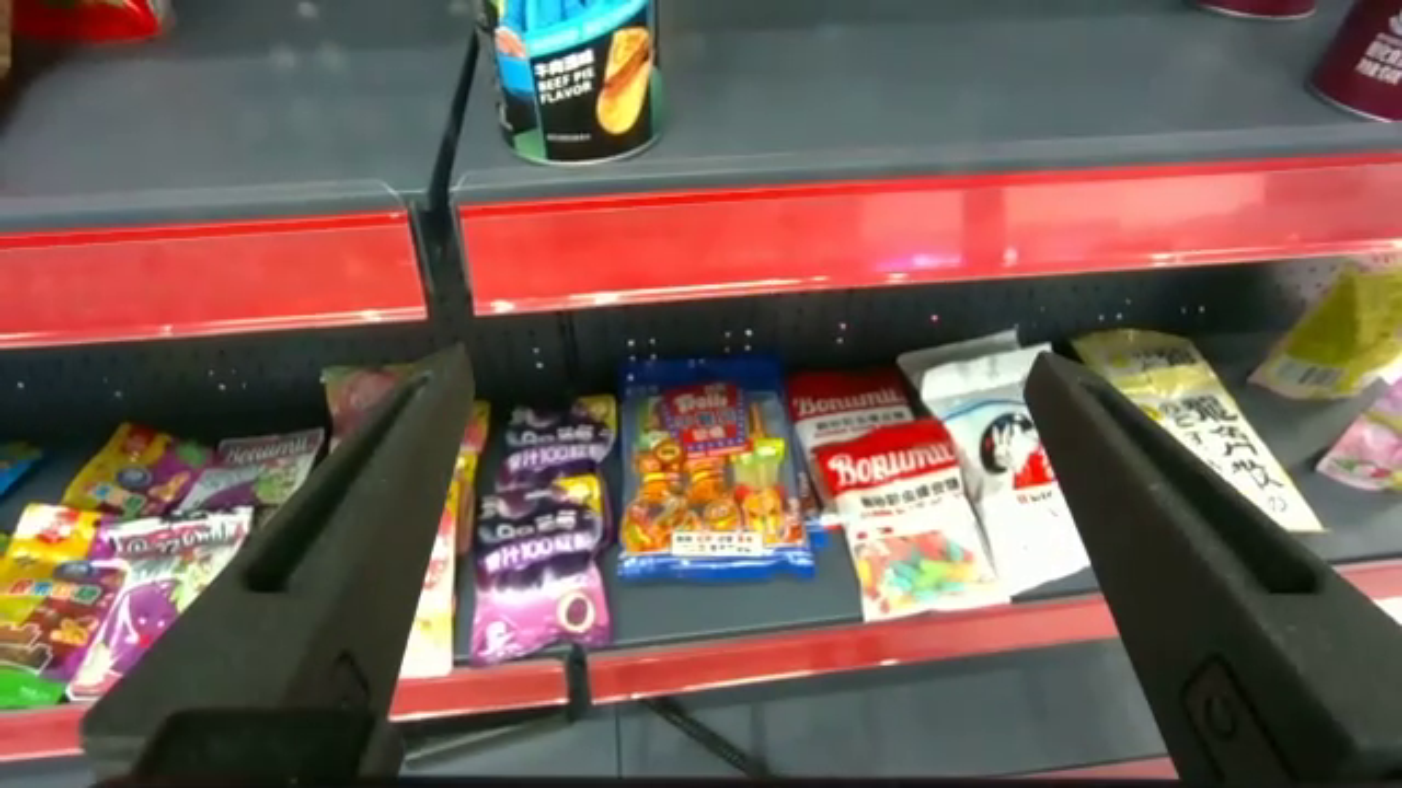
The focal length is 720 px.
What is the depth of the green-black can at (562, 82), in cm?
25.9
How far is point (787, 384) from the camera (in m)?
0.749
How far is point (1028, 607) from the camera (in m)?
0.597
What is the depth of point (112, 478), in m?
0.665
